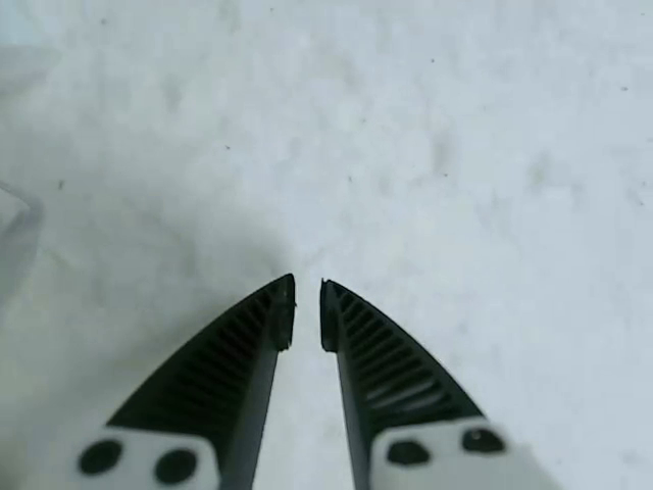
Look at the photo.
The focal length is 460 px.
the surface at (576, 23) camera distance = 18cm
